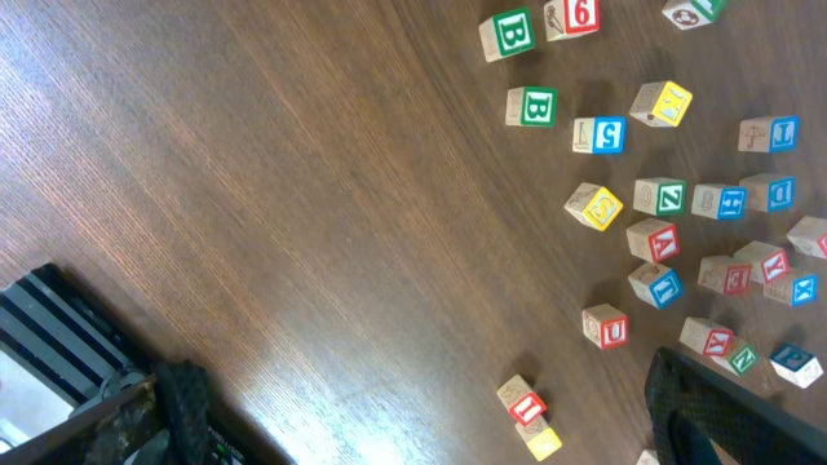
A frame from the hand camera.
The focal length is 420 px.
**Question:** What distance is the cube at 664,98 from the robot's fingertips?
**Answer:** ~37.3 cm

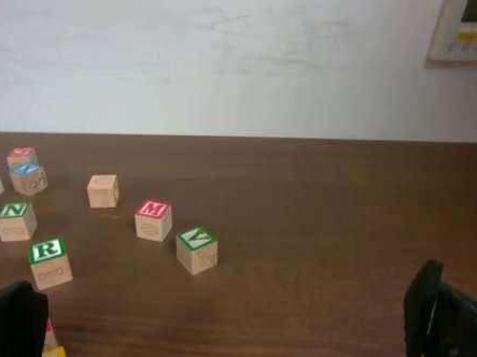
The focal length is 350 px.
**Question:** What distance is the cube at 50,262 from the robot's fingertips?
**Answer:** ~26.1 cm

